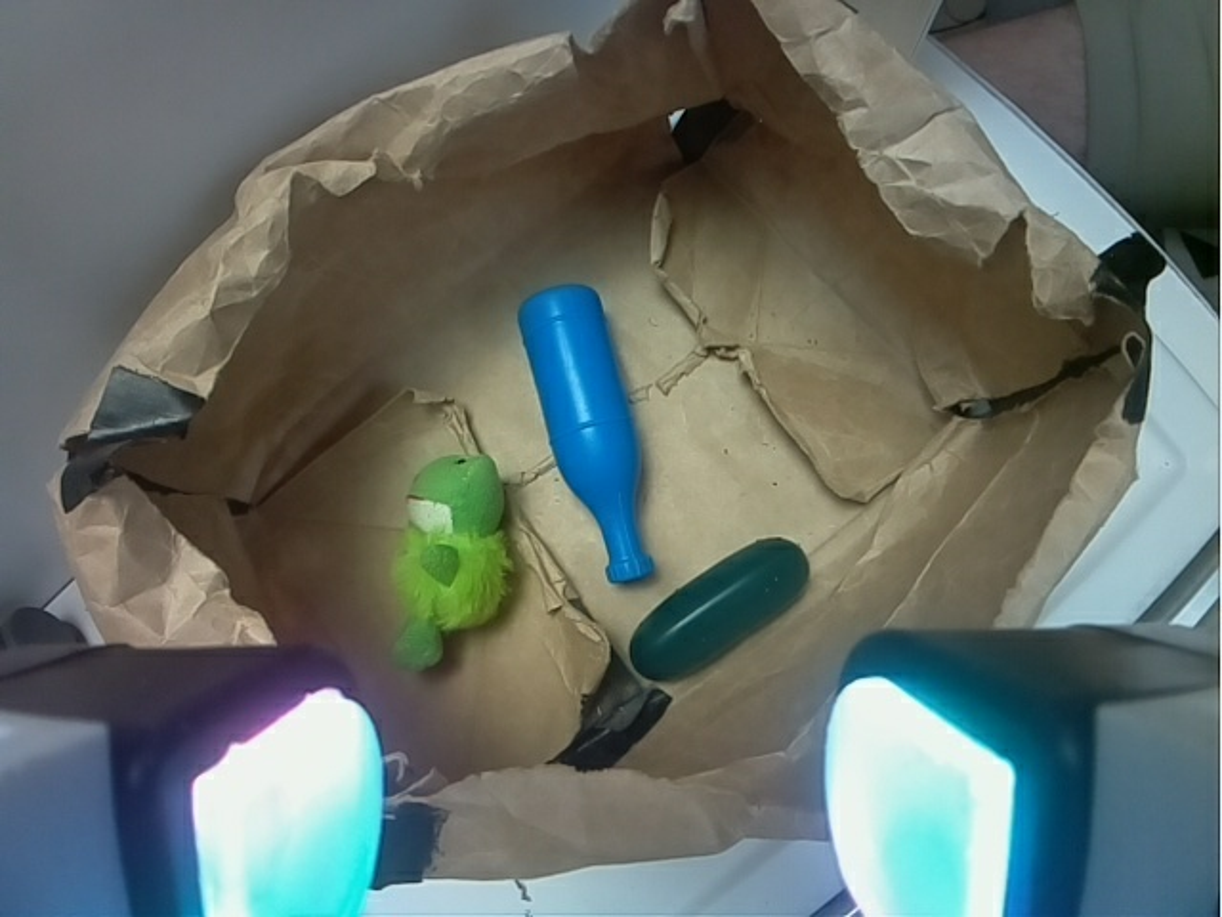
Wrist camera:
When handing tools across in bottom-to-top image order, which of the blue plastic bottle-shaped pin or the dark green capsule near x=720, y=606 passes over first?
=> the dark green capsule
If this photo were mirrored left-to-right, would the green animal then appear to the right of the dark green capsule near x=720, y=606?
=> yes
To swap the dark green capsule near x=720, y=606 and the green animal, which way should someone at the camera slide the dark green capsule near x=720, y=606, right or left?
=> left
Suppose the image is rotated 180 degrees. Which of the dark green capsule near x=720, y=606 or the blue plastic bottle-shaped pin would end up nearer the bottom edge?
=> the blue plastic bottle-shaped pin
